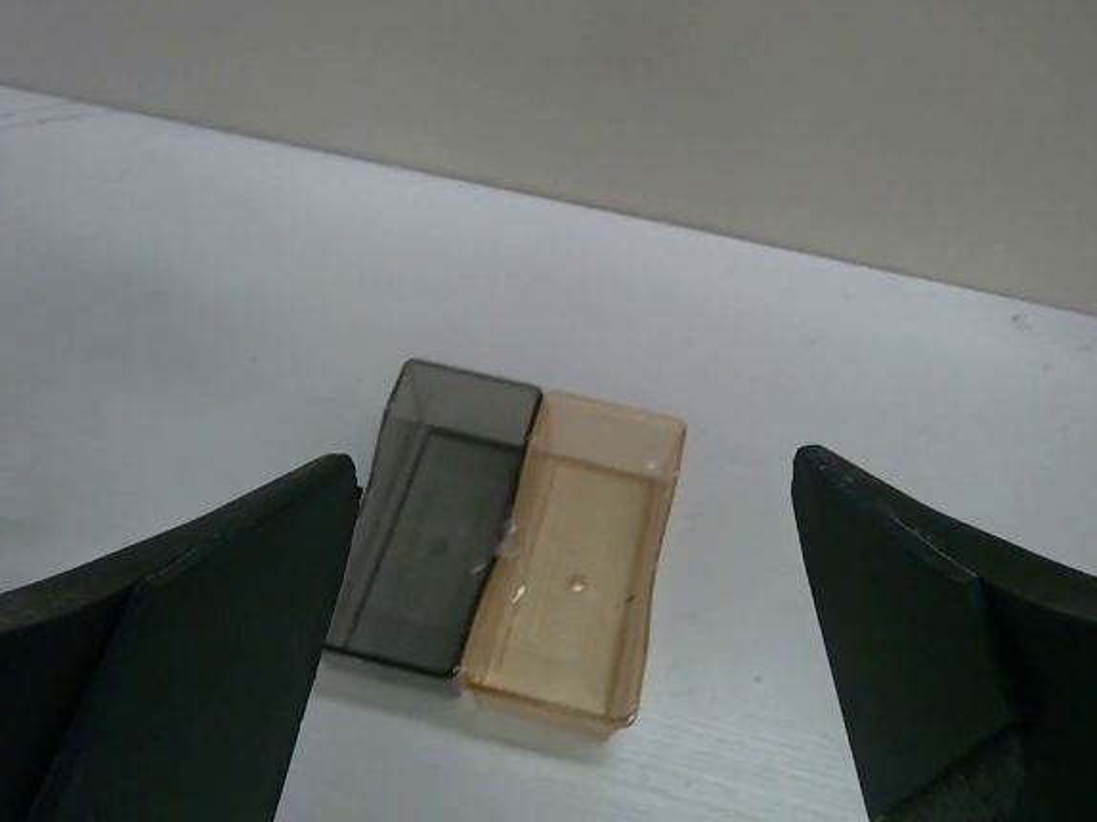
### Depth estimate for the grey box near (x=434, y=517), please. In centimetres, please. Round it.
44 cm

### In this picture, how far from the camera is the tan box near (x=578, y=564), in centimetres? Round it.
43 cm

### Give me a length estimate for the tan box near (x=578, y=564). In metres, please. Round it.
0.16 m

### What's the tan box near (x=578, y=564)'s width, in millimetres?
88 mm

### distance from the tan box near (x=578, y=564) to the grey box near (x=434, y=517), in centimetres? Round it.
9 cm

